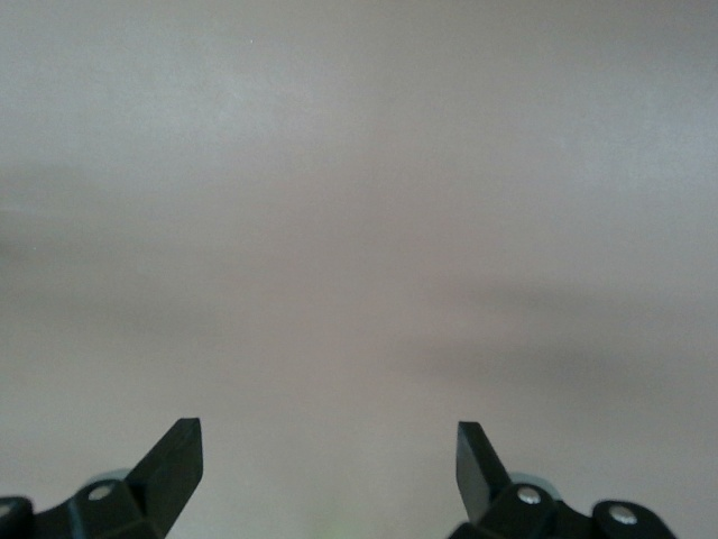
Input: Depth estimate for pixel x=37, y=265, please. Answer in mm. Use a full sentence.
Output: Relative to the camera, pixel x=37, y=265 sits at a depth of 550 mm.
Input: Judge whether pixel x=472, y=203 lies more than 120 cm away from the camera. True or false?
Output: False.
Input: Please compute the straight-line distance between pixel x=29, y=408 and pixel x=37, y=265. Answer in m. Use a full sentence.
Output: Between pixel x=29, y=408 and pixel x=37, y=265, the distance is 0.208 m.
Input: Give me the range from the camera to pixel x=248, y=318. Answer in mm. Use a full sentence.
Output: The camera sees pixel x=248, y=318 at a depth of 552 mm.
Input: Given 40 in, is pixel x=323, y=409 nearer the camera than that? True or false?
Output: True.
